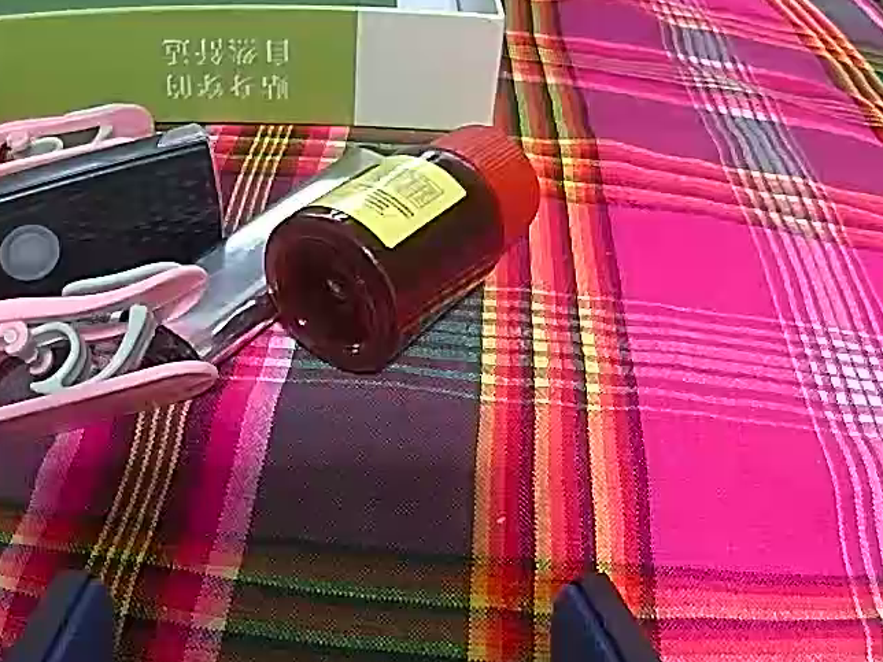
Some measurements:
Question: For my lab report, what is the width of the brown bottle near x=366, y=265?
Answer: 28 mm

Question: Looking at this photo, is the brown bottle near x=366, y=265 or the green box near x=320, y=36 farther from where the picture was taken?
Answer: the green box

Question: Tell me which of the pink clip near x=7, y=147 and the plaid cloth near x=800, y=369 is more distant from the lens.
Answer: the pink clip

